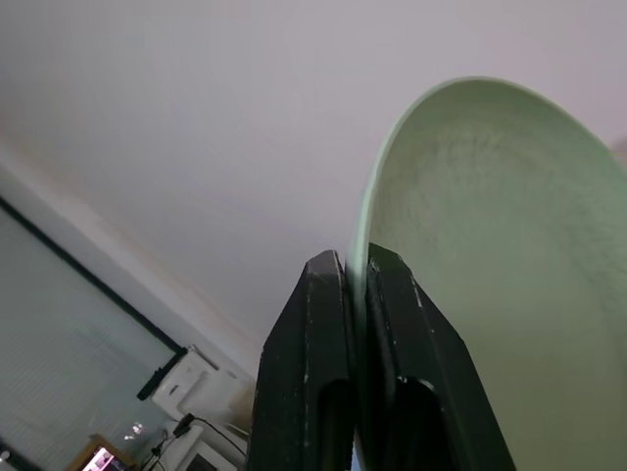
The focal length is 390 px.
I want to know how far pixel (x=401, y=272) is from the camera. 3.0 inches
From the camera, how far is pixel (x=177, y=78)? 32.8 inches
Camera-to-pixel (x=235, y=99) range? 31.7 inches
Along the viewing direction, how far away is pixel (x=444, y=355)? 2.5 inches
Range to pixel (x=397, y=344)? 2.5 inches
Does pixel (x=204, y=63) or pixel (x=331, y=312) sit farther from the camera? pixel (x=204, y=63)
